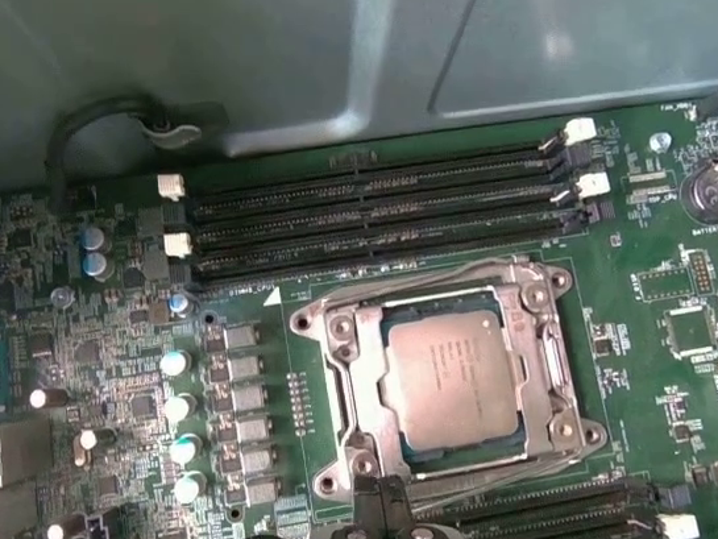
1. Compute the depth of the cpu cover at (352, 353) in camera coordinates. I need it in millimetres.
Roughly 178 mm
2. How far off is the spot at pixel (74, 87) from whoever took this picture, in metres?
Roughly 0.142 m
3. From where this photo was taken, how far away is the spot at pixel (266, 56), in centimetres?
Roughly 14.7 cm
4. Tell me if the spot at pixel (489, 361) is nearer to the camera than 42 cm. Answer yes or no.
Yes
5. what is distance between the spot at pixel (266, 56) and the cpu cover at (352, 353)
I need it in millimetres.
Roughly 97 mm
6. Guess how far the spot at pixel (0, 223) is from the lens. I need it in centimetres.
Roughly 18.3 cm
